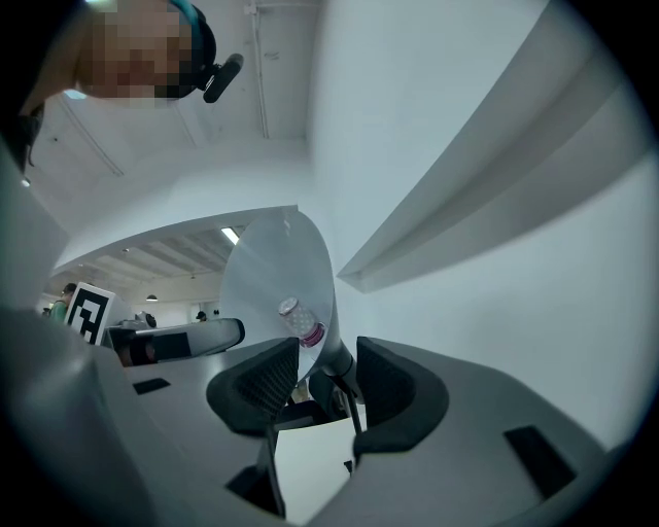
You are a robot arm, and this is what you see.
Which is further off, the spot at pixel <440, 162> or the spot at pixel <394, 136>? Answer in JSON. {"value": "spot at pixel <394, 136>"}
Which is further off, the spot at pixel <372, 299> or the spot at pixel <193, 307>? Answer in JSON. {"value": "spot at pixel <193, 307>"}
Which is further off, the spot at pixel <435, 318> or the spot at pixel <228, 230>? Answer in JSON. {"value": "spot at pixel <228, 230>"}
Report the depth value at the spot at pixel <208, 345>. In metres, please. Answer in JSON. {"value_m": 0.104}
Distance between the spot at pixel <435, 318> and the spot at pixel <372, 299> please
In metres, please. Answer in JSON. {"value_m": 0.456}
